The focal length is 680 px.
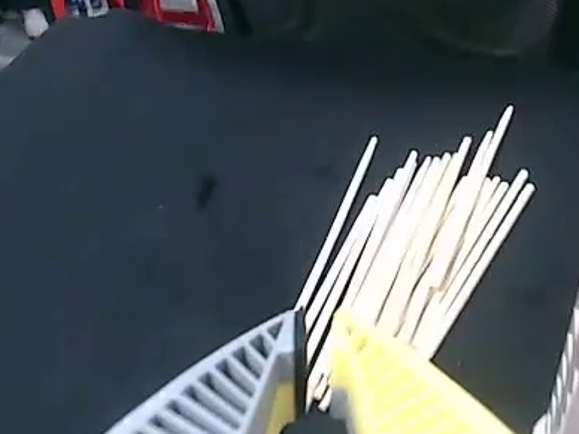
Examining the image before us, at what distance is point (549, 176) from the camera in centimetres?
43.4

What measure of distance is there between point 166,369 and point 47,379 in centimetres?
6.5

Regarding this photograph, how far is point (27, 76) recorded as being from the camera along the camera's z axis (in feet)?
1.879

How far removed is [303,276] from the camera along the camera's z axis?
409 mm

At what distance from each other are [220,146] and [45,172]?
0.406 ft

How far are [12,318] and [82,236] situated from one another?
0.217 ft

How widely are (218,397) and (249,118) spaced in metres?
0.419

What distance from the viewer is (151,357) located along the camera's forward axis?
38.0cm

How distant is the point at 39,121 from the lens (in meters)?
0.533

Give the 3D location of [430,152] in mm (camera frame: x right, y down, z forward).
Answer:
(98, -45, 466)

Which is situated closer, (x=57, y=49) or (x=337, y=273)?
(x=337, y=273)

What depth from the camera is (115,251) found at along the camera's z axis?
17.21 inches

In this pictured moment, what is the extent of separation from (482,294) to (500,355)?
40mm

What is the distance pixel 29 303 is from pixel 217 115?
190mm

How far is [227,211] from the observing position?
450mm

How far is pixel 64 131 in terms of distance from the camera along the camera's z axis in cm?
52.2

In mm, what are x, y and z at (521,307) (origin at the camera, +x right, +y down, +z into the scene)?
(129, 51, 372)

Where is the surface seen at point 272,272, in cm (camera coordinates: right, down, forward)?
(-1.0, 3.3, 41.2)

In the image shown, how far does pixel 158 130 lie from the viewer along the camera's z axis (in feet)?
1.680
